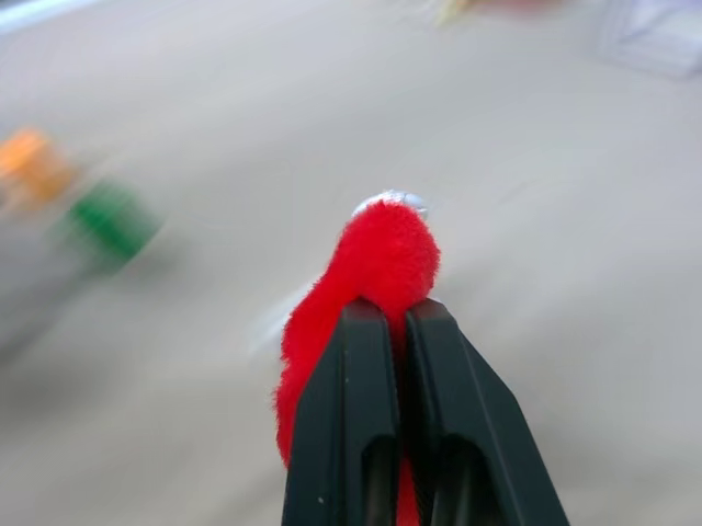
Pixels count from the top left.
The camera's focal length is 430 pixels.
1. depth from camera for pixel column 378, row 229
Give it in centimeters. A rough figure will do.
9 centimeters.
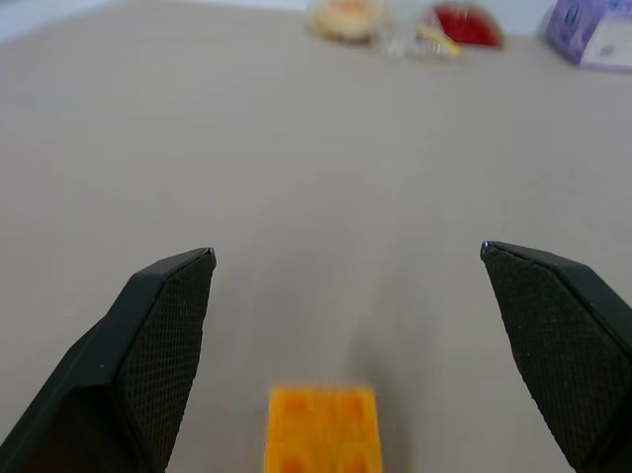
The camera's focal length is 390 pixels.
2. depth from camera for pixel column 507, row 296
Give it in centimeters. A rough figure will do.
9 centimeters.
